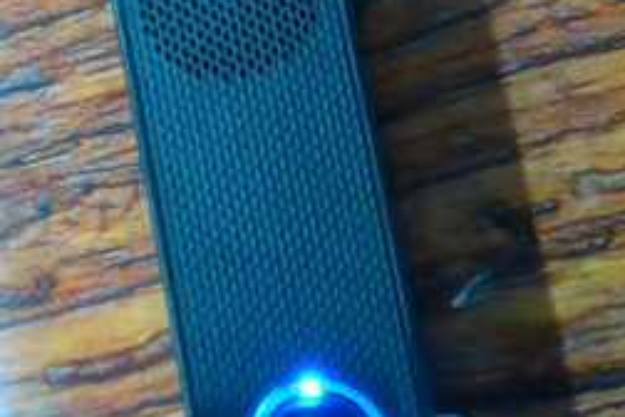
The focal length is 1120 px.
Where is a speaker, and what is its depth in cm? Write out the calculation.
Location: (293, 321)
Edges: (145, 173), (372, 132)
Apparent size = sqrt((372 - 145)**2 + (173 - 132)**2) = 231 px
True size ~ 5.6 cm
Distance from the camera = focal length * true size / apparent size = 1120 * 5.6 / 231 = 27.2 cm
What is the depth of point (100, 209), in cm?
33.9
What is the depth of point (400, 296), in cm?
26.5
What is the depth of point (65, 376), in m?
0.336
